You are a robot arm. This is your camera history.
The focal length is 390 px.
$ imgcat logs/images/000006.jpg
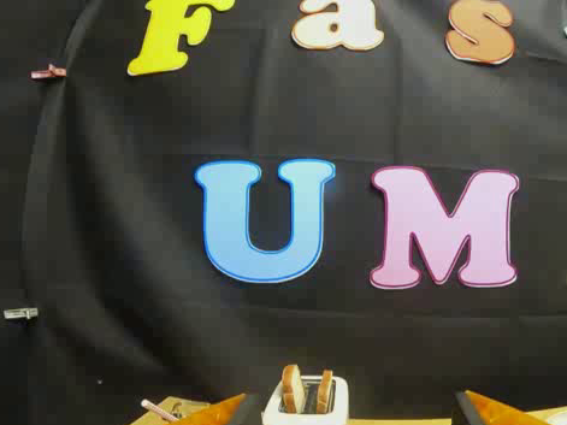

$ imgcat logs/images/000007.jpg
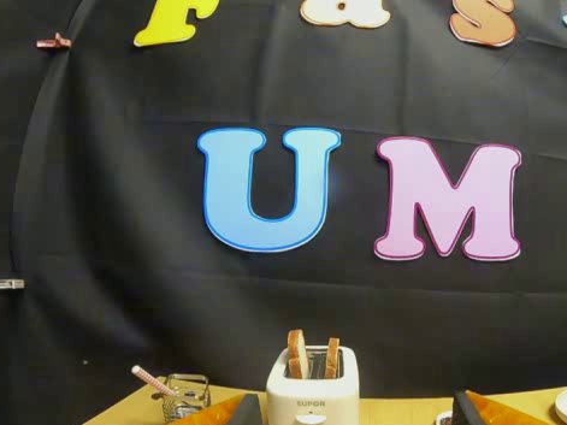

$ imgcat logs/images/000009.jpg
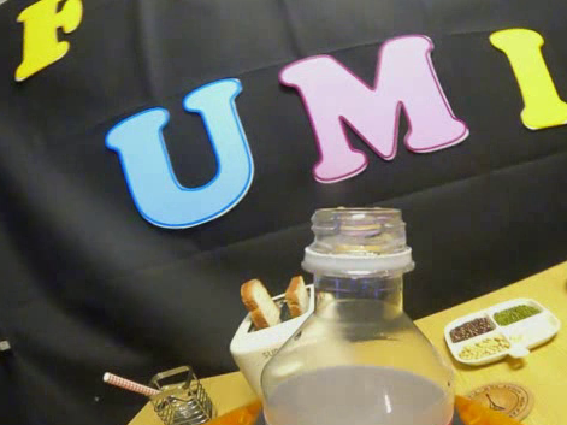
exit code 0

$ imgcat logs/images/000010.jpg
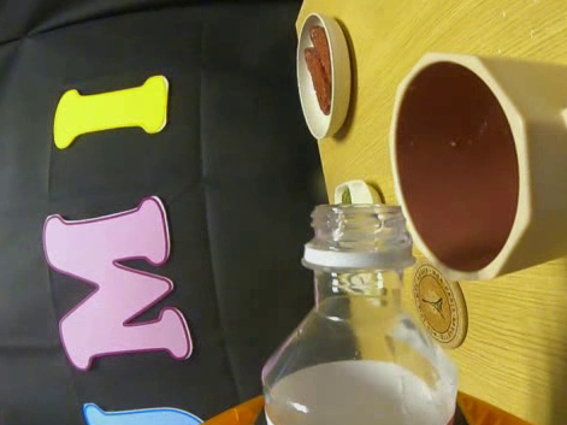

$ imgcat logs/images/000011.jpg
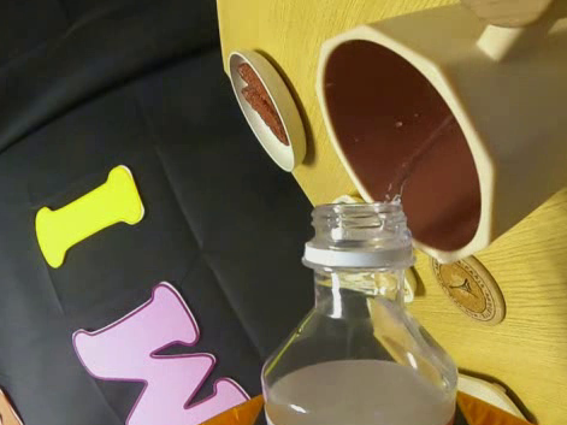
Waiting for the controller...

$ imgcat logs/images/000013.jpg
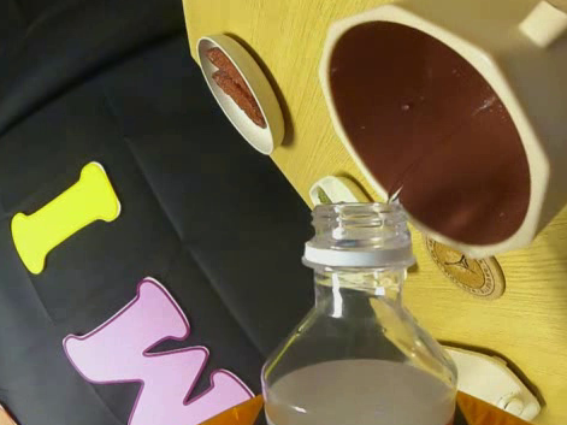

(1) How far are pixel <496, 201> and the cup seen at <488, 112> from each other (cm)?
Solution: 5.3
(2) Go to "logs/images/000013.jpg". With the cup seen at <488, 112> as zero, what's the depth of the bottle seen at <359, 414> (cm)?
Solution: -5.5
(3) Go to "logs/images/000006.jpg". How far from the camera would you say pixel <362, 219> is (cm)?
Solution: 81.9
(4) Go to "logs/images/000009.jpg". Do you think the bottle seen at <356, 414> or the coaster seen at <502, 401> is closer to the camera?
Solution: bottle
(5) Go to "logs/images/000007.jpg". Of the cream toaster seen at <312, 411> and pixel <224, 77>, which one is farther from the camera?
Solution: pixel <224, 77>
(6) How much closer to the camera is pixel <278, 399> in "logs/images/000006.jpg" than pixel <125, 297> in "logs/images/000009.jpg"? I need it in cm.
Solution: 22.8
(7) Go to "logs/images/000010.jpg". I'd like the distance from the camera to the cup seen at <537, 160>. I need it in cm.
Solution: 8.6
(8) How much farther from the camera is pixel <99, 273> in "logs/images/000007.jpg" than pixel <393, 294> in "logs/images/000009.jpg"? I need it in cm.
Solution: 73.3
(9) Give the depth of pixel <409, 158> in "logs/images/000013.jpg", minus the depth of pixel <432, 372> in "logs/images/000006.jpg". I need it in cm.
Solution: -62.1
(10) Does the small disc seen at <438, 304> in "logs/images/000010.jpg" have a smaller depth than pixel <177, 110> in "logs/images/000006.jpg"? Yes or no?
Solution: Yes.
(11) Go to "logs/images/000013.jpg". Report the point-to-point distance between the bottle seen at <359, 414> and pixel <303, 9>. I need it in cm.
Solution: 33.7
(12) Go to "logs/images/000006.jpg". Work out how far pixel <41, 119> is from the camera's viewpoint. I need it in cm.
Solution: 93.5
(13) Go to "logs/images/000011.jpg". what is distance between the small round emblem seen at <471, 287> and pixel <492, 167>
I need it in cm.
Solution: 27.0
